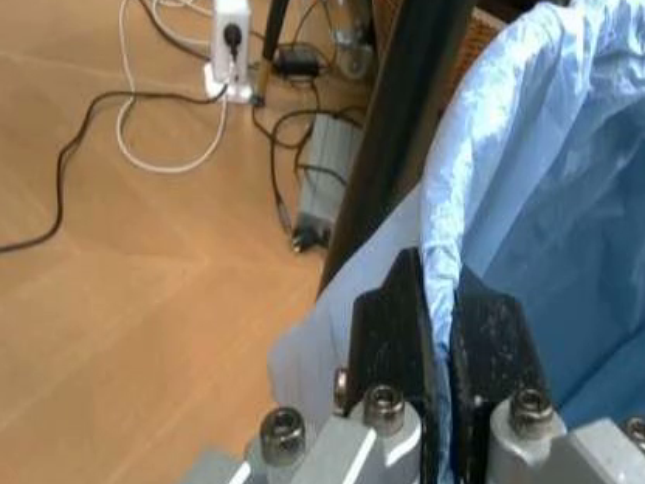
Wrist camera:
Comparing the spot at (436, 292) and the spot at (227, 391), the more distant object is the spot at (227, 391).
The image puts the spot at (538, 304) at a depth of 19.8 centimeters.
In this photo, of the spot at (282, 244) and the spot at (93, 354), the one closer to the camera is the spot at (93, 354).
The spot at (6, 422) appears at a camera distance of 67.6 centimeters.
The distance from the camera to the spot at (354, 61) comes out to 127.3 centimeters.
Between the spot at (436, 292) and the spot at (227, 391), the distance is 69.5 centimeters.
